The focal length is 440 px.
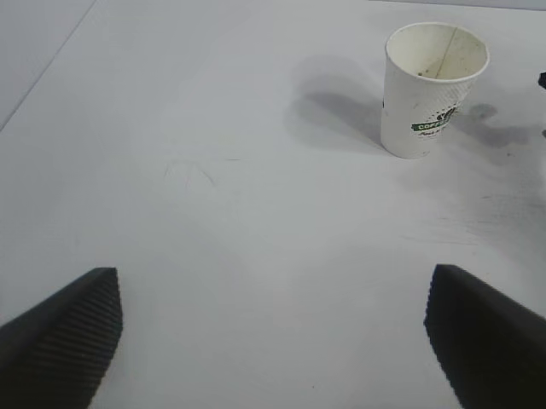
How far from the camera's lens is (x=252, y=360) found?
34.8 centimetres

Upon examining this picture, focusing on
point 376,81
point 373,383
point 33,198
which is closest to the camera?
point 373,383

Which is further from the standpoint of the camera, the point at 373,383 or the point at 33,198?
the point at 33,198

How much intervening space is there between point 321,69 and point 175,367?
0.39 metres

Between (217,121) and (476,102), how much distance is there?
0.30 m

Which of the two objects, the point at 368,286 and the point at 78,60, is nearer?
the point at 368,286

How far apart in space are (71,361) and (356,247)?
1.082 ft

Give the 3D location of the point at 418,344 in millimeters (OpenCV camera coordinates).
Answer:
(111, 121, 351)

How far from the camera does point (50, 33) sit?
1.951 feet

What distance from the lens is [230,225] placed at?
422 mm

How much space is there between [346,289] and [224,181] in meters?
0.17

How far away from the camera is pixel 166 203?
439mm

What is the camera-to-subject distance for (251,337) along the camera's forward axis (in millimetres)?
358

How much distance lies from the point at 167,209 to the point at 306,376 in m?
0.20

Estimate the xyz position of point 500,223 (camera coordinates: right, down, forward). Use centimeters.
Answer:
(20.8, 2.9, 41.6)

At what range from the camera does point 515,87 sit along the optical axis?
535mm

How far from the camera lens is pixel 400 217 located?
423 mm

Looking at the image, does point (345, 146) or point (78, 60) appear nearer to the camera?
point (345, 146)

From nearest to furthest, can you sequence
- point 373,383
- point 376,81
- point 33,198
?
point 373,383 < point 33,198 < point 376,81

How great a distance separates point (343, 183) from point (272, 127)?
112mm

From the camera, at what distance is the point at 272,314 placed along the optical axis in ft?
1.21

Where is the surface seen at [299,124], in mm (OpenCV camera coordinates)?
(24, -78, 505)

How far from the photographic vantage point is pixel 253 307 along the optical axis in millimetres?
373
